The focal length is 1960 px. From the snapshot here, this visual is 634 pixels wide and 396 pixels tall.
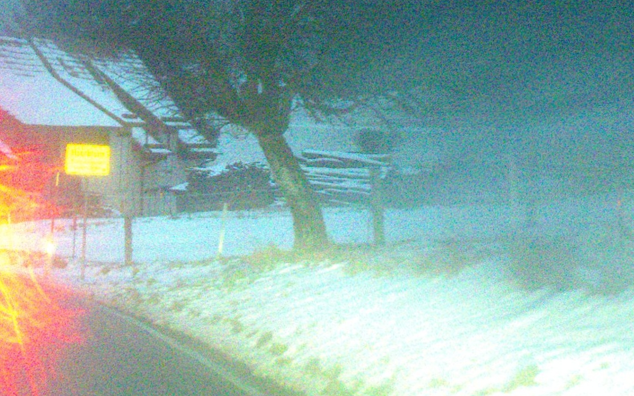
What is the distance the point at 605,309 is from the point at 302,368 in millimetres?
4245

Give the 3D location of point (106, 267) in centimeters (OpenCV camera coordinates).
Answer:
(-437, 143, 4052)

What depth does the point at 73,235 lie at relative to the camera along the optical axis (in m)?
41.0

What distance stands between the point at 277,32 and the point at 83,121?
1124cm

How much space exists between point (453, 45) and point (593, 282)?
52.6 ft

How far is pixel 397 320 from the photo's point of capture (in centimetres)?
1804

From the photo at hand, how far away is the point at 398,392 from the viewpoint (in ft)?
46.3

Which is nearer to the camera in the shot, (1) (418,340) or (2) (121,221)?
(1) (418,340)

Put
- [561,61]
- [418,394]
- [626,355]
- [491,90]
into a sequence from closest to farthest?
[626,355] < [418,394] < [491,90] < [561,61]

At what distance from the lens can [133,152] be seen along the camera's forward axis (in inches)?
1605

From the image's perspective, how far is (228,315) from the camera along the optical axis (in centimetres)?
2494

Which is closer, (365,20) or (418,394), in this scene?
(418,394)

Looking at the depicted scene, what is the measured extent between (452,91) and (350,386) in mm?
16765

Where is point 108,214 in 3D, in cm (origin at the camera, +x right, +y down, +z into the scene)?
(-435, 35, 4064)

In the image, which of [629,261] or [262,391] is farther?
[262,391]

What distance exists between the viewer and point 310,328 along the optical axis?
19972 mm

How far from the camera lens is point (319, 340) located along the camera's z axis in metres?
18.8

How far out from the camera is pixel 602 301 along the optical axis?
568 inches

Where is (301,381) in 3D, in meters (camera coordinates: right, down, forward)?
(-0.13, 1.60, 17.15)

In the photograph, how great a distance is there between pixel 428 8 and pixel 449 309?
39.2 feet

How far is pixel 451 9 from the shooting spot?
30739 millimetres

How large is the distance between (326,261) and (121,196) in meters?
13.0

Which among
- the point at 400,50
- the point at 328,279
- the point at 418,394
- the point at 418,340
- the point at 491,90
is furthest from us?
the point at 491,90
